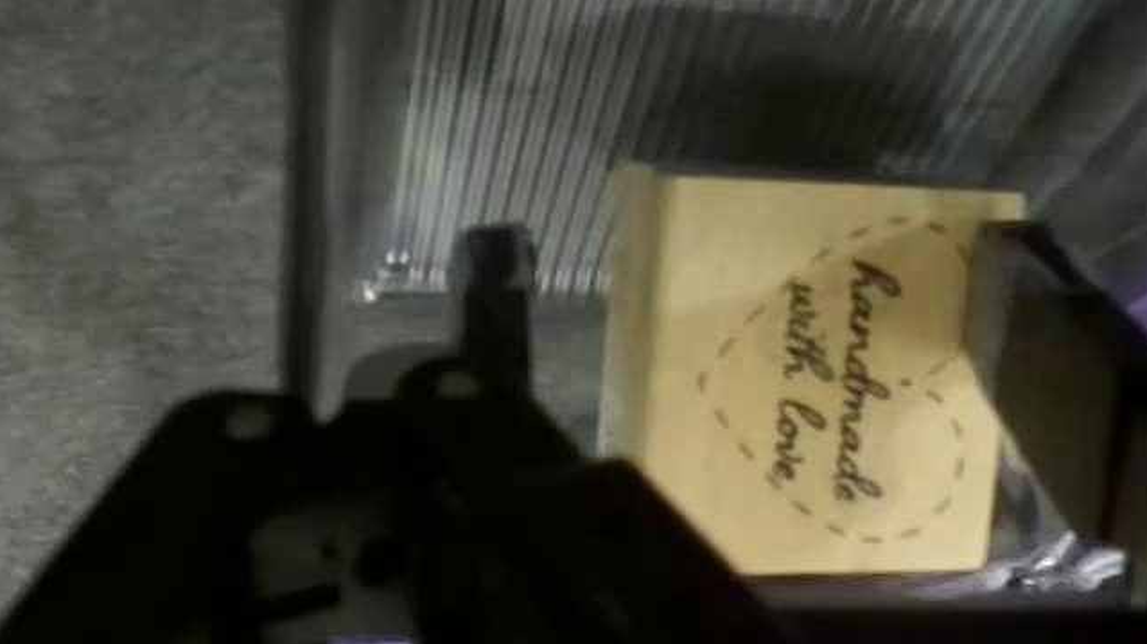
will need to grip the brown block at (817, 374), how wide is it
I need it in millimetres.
It measures about 47 mm.
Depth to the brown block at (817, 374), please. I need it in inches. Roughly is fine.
6 in.
